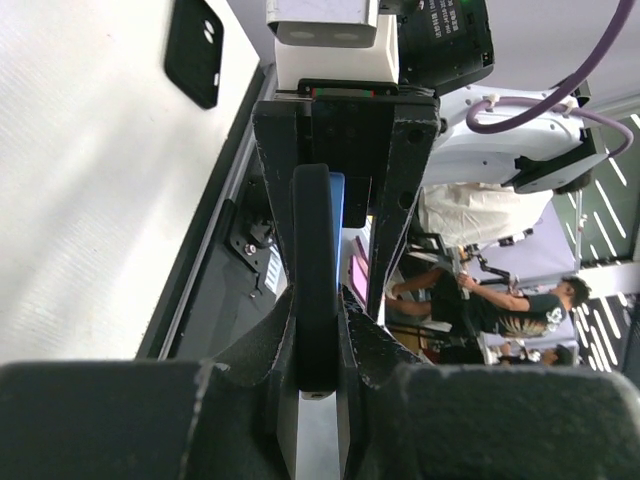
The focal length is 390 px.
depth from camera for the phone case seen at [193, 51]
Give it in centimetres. approximately 46.0 centimetres
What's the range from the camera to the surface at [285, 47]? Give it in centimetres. approximately 17.6 centimetres
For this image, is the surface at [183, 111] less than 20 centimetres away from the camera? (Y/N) N
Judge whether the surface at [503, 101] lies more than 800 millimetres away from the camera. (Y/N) N
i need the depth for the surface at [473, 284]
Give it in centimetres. approximately 306.2 centimetres
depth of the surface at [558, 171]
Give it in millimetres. approximately 420 millimetres
